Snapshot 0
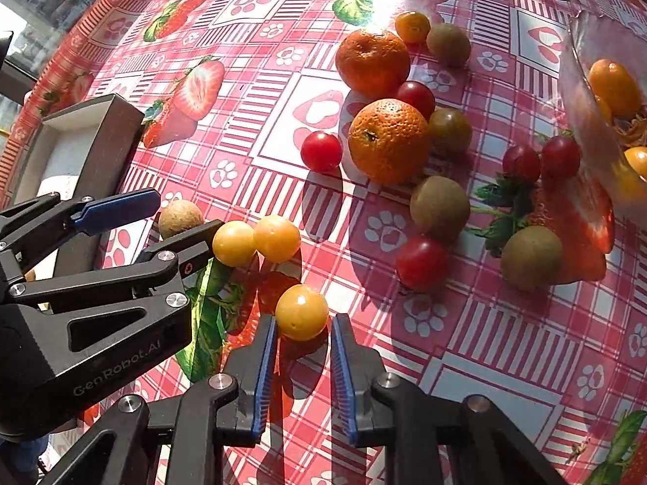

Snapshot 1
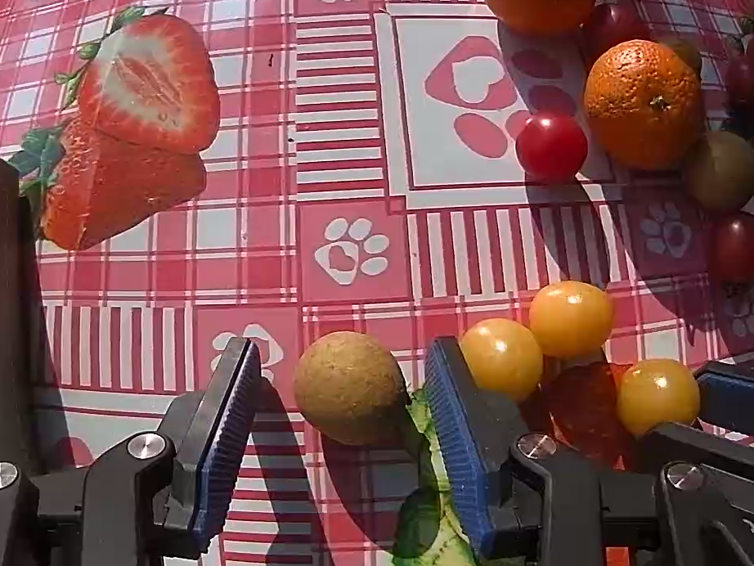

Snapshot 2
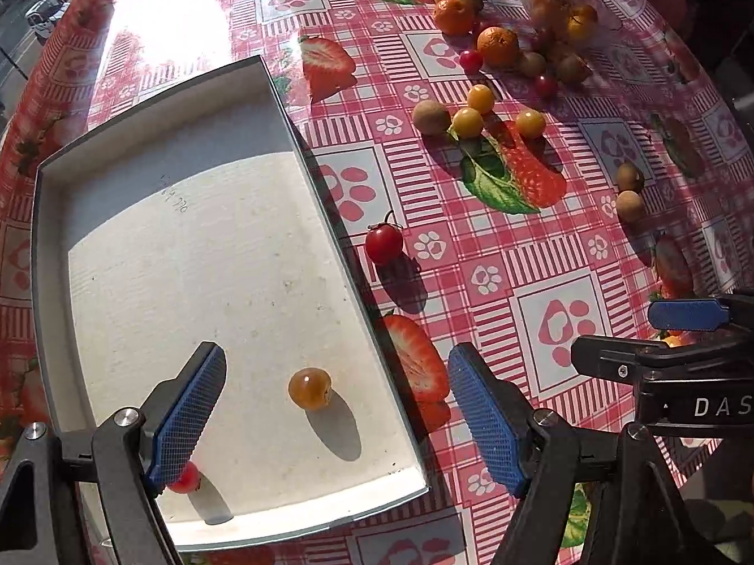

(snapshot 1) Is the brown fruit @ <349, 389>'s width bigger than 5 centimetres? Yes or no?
No.
